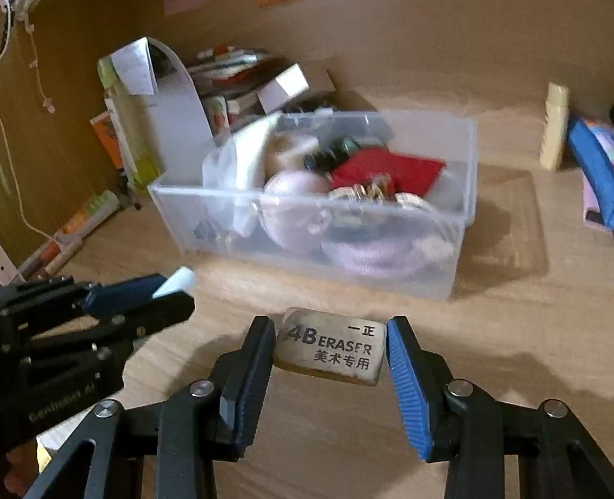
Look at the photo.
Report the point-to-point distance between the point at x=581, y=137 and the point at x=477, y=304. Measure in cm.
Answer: 22.7 cm.
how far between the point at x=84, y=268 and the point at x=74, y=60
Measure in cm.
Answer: 33.1 cm.
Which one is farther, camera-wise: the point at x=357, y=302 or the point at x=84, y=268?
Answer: The point at x=84, y=268.
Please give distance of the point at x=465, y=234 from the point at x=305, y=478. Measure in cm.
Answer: 21.7 cm.
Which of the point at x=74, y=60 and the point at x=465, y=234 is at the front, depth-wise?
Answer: The point at x=465, y=234.
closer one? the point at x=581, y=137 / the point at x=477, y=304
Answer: The point at x=477, y=304.
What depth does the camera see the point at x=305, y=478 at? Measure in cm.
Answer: 13.8 cm.
